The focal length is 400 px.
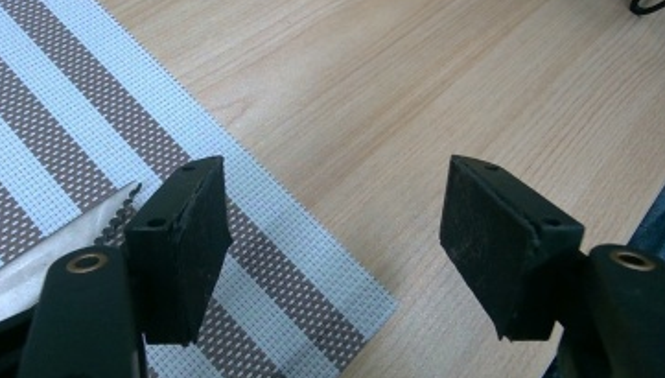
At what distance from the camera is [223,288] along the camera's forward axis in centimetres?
11.0

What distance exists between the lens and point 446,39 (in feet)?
0.547

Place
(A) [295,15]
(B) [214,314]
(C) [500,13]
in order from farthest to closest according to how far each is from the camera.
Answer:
(C) [500,13]
(A) [295,15]
(B) [214,314]

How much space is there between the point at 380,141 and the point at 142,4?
0.101 meters

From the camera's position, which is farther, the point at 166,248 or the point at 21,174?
the point at 21,174

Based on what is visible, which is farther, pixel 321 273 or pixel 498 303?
pixel 321 273

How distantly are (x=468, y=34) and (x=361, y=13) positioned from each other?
0.046 metres

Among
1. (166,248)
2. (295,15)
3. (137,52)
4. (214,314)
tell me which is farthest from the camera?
(295,15)

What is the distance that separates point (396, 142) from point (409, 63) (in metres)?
0.037

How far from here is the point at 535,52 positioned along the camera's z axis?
0.173 metres

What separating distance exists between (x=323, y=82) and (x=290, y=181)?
0.138ft

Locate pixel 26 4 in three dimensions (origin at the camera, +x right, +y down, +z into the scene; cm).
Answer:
(-10.7, -6.4, 13.6)

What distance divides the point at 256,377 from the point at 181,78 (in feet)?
0.323

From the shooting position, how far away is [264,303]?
0.364ft

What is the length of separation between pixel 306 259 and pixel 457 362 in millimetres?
53

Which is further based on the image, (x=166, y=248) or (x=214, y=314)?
(x=214, y=314)

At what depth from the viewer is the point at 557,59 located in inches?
6.86

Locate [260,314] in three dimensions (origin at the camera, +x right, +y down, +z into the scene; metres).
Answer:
(-0.020, 0.035, 0.109)

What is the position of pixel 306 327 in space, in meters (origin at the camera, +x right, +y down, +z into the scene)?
(-0.007, 0.039, 0.111)

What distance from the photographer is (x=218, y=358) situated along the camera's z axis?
0.103 m

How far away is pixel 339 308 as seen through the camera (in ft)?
0.375

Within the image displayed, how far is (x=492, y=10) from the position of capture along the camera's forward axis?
0.179 metres

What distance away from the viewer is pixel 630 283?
0.062m
